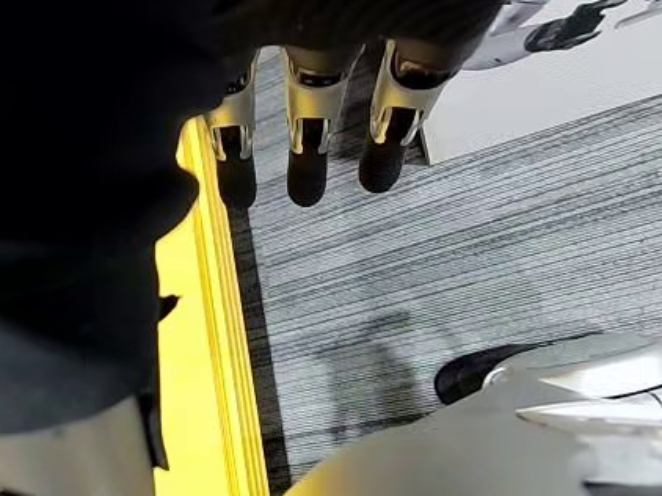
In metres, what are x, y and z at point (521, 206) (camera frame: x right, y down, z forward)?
(0.225, -0.049, 0.605)

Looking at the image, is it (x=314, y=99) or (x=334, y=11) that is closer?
(x=334, y=11)

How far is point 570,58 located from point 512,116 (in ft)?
0.29

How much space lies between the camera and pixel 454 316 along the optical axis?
0.60m

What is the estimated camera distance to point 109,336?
6.2cm

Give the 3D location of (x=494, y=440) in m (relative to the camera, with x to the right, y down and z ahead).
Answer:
(0.033, 0.040, 0.100)

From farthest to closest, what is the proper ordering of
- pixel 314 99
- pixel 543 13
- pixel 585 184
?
pixel 585 184 > pixel 543 13 > pixel 314 99

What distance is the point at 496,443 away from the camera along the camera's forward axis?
0.10 meters

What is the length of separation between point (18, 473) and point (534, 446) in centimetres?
9.5

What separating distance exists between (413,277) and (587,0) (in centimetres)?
32.8

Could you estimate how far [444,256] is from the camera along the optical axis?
61.8cm

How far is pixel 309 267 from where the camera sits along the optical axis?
66.9cm

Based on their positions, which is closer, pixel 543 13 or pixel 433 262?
pixel 543 13

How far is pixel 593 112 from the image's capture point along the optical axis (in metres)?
0.60

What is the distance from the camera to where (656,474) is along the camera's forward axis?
103 millimetres

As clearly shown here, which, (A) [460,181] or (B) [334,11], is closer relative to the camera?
(B) [334,11]

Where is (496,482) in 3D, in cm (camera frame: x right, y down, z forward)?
(2.9, 4.2, 8.7)

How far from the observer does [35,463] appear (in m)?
0.07

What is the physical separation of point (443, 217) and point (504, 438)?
0.54 meters

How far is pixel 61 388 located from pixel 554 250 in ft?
1.97

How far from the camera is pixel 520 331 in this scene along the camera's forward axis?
1.896 ft

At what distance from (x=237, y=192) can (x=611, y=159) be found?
551 millimetres

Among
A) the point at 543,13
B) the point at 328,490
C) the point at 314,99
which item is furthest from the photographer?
the point at 543,13
